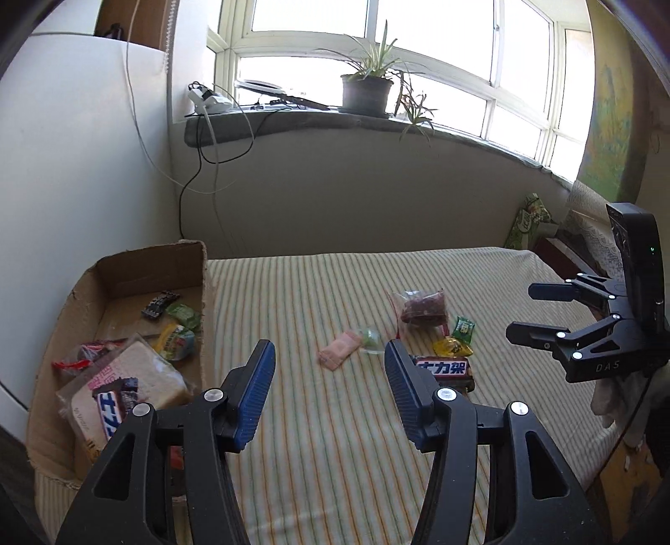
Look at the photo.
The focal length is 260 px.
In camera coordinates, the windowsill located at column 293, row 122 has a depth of 53.0 cm.
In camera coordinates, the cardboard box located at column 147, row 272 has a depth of 26.1 cm.
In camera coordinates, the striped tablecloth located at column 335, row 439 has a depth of 17.2 cm.
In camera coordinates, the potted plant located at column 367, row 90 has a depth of 52.7 cm.
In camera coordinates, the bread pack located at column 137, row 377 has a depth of 14.9 cm.
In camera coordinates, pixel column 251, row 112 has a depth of 49.9 cm.
